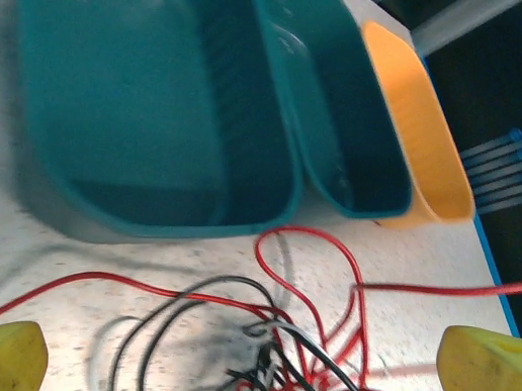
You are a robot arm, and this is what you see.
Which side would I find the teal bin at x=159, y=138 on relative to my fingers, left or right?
left
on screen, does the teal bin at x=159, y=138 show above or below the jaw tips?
above
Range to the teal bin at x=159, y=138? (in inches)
10.6
